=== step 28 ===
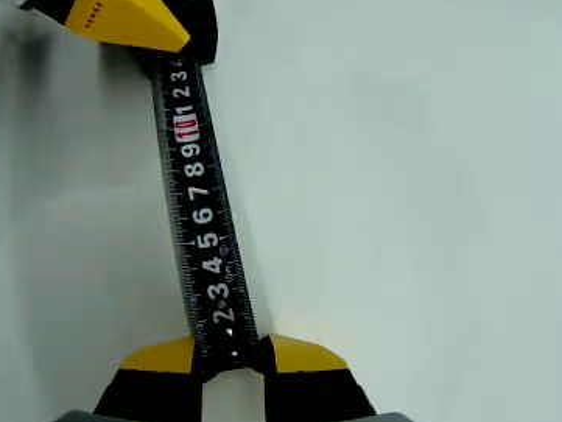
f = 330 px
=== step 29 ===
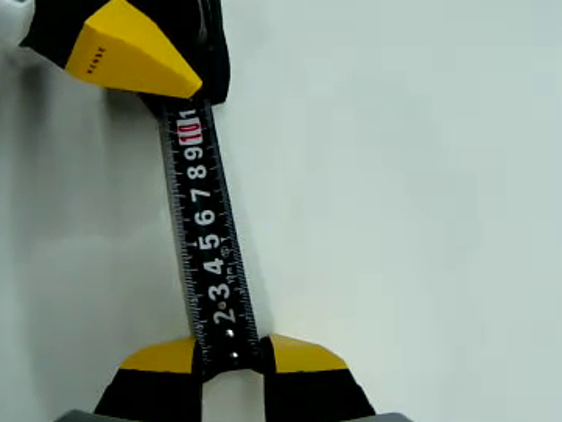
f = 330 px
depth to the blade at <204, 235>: 4.8 inches
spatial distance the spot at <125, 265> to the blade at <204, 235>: 1.7 inches
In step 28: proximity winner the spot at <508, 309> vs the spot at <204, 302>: the spot at <204, 302>
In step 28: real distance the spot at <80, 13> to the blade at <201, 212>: 3.6 inches
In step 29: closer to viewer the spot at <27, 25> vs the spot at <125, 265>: the spot at <27, 25>
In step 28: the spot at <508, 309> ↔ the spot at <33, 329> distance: 9.6 inches
